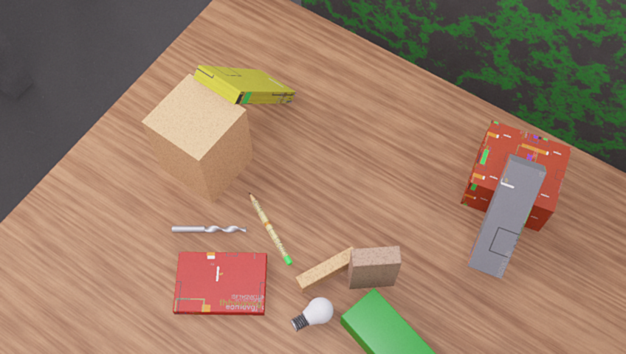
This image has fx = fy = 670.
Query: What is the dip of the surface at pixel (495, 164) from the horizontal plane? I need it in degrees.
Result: 0
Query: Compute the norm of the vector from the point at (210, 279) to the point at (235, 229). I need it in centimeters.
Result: 7.1
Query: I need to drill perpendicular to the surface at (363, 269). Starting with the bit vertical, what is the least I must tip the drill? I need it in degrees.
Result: 90
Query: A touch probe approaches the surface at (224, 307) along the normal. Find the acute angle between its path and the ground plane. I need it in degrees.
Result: 87
